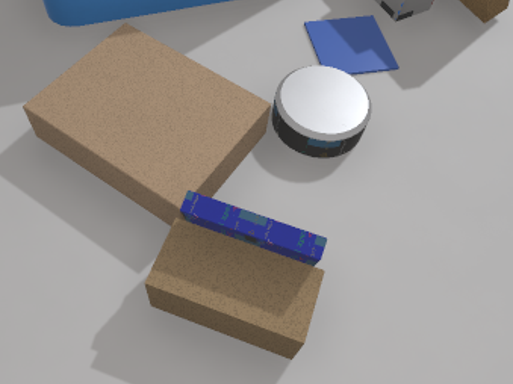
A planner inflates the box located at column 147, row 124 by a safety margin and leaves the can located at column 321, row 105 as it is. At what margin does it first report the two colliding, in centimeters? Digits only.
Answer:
0.7
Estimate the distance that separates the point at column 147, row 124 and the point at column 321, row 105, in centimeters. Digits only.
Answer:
14.9
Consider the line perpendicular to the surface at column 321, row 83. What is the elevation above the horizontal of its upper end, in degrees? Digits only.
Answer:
90
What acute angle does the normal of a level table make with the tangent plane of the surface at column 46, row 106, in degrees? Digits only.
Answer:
90
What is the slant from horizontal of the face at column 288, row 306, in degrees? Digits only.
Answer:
0
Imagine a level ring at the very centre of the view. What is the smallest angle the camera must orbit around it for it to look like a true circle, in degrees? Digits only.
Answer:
31
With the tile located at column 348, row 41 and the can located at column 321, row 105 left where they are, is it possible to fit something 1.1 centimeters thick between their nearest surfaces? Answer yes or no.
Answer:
Yes
